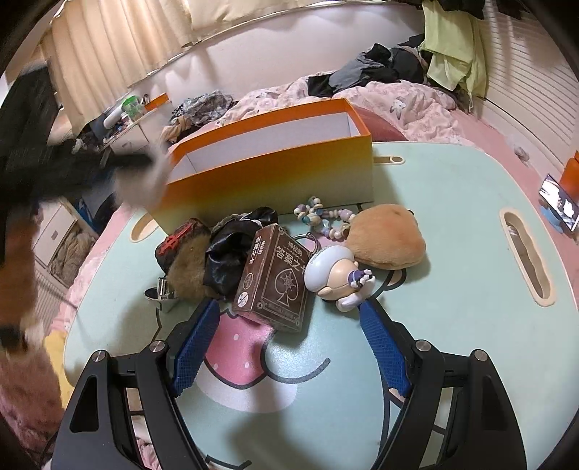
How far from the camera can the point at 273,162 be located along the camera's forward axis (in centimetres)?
16.2

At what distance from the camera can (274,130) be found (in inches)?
10.18

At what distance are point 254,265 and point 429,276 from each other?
0.117m

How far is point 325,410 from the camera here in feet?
0.317

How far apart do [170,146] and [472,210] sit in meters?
1.527

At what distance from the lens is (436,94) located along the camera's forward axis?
0.633 meters

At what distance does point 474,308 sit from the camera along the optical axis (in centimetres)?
10.3

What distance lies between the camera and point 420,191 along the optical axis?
184 millimetres

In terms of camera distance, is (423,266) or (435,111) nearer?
(423,266)

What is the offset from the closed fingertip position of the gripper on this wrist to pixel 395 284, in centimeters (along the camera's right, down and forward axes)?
(7.1, -0.8, 0.7)

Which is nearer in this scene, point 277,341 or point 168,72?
point 277,341

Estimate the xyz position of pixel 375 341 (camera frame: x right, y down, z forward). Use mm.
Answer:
(41, 46, 91)

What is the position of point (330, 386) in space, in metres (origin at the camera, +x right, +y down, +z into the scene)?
(0.024, 0.082, 0.105)

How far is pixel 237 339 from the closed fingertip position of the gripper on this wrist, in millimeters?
48

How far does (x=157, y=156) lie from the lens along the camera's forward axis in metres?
0.130

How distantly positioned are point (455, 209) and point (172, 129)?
5.034 feet

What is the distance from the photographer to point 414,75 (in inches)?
28.47

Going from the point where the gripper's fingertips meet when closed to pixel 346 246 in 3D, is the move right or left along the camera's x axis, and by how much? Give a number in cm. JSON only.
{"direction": "right", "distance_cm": 3.6}

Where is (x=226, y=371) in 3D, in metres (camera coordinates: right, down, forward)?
(-0.041, 0.085, 0.126)

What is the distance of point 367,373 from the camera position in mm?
105

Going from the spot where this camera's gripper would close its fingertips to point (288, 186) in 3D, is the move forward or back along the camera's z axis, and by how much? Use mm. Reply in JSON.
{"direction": "forward", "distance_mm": 51}

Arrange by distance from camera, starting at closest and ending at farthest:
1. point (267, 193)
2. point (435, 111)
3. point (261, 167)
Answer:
1. point (261, 167)
2. point (267, 193)
3. point (435, 111)

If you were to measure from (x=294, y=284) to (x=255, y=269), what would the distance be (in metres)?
0.024

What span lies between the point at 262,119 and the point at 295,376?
0.272 metres

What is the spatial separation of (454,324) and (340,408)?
0.085 metres

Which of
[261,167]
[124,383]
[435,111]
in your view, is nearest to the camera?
[124,383]

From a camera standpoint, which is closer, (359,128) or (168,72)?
(359,128)
